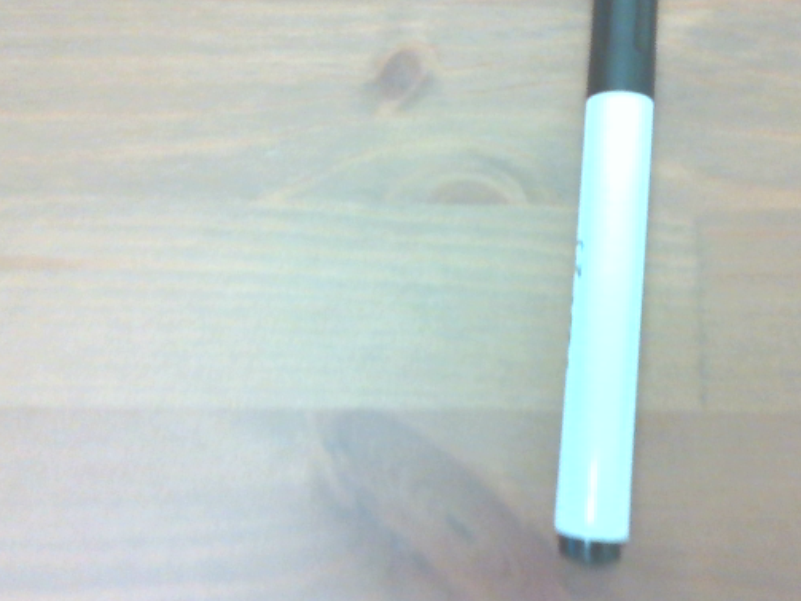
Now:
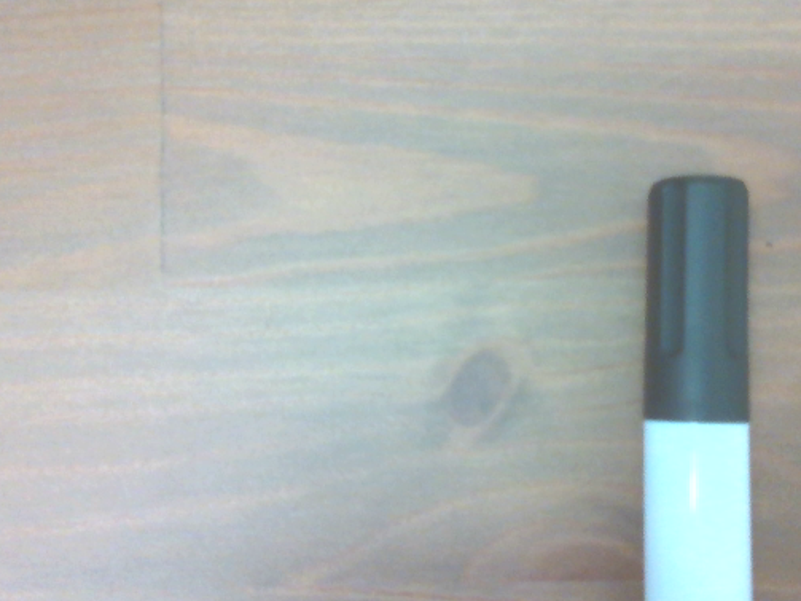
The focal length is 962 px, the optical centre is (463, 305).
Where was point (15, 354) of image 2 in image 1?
[88, 39]
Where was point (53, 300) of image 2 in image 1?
[115, 4]
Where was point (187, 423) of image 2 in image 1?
[201, 89]
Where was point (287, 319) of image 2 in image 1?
[272, 24]
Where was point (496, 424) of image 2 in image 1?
[409, 100]
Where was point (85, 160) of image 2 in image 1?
out of view
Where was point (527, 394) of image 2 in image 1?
[432, 81]
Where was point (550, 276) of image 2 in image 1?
[452, 3]
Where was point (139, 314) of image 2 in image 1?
[172, 16]
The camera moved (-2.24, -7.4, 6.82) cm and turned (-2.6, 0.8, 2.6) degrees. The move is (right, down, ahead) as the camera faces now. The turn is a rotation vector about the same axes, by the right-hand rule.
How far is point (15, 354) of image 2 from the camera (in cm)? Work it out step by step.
In image 1: (88, 39)
Lens distortion: small
With the camera's turn undone = (88, 39) rotated by (2.6, -0.8, -2.6) degrees = (54, 8)
Parallax in y = 8 − 354 = -346 px
Pixels from centre = 8 − 305 = -297 px
Depth = (focal length × move down − pixels from centre × move ahead) / parallax = (962 × (-7.4) − (-297) × 6.82) / (-346) = (-7118.8 − (-2025.54)) / (-346) = -5093.26 / (-346) = 14.7 cm
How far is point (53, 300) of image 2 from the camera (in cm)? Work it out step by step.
In image 1: (115, 4)
Lens distortion: small
With the camera's turn undone = (115, 4) rotated by (2.6, -0.8, -2.6) degrees = (80, -30)
Parallax in y = -30 − 300 = -330 px
Pixels from centre = -30 − 305 = -335 px
Depth = (focal length × move down − pixels from centre × move ahead) / parallax = (962 × (-7.4) − (-335) × 6.82) / (-330) = (-7118.8 − (-2284.7)) / (-330) = -4834.1 / (-330) = 14.6 cm
